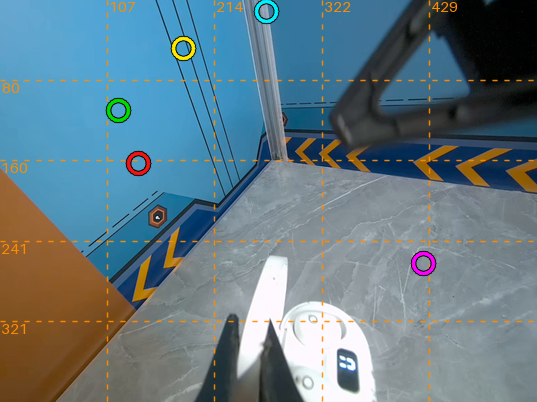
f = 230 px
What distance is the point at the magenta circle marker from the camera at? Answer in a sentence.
The distance from the camera to the point at the magenta circle marker is 412 millimeters.

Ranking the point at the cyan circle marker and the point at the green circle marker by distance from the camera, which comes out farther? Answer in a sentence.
Seen from the camera, of the point at the cyan circle marker and the point at the green circle marker the further one is the point at the cyan circle marker.

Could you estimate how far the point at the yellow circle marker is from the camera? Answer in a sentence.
The scene depth at the point at the yellow circle marker is 445 millimeters.

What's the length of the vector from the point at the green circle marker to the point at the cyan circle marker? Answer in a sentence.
Between the point at the green circle marker and the point at the cyan circle marker, the distance is 447 millimeters.

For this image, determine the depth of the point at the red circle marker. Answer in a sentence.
Along the camera's viewing axis, the point at the red circle marker is 406 millimeters out.

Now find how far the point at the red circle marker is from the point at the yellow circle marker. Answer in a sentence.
The straight-line distance between the point at the yellow circle marker and the point at the red circle marker is 236 millimeters.

